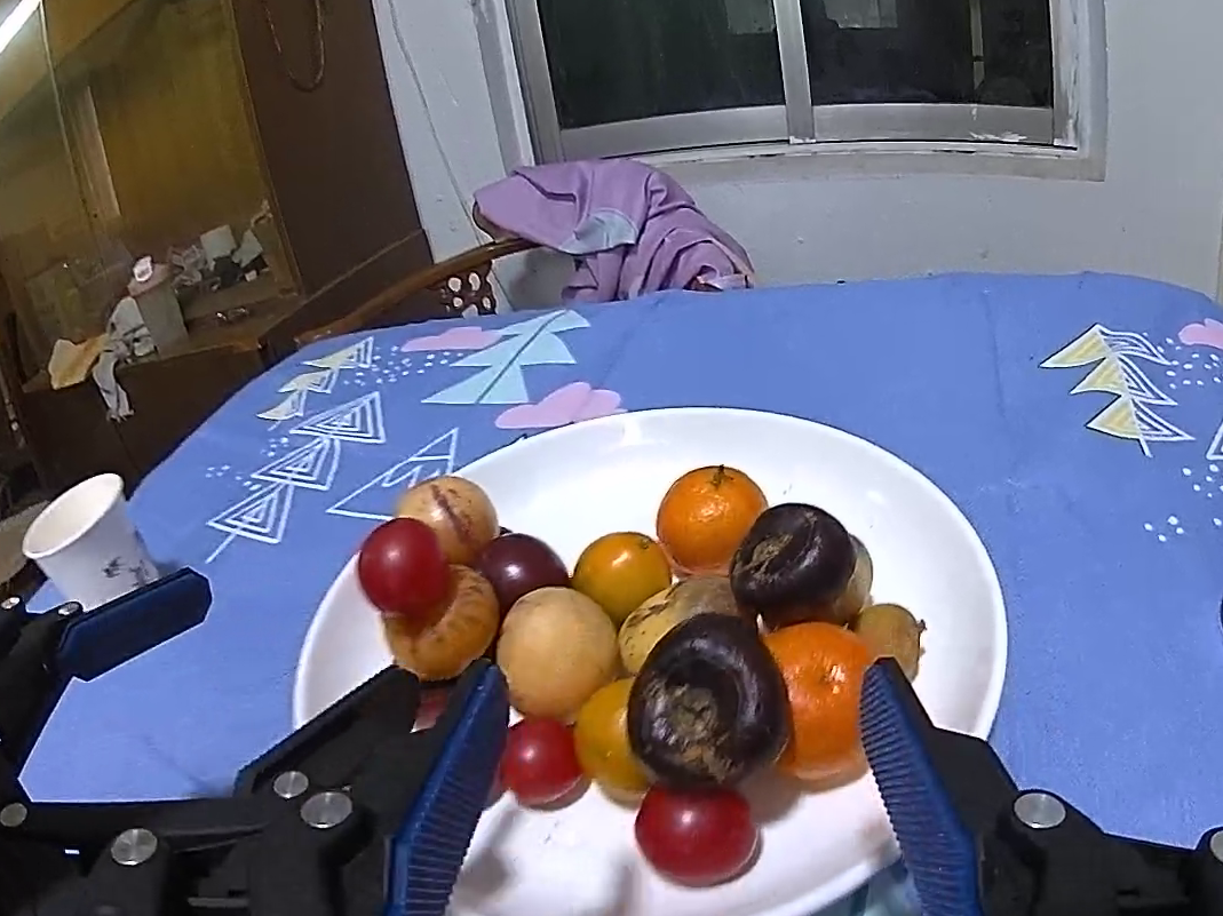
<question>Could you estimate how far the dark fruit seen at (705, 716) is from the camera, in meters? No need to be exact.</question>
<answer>0.17</answer>
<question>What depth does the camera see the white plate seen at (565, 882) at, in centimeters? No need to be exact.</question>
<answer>18</answer>
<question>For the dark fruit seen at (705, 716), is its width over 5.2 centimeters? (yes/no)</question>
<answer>No</answer>
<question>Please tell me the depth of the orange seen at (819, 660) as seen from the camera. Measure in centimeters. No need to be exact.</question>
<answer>19</answer>
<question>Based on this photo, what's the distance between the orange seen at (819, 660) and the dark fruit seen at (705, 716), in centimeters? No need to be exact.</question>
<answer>4</answer>
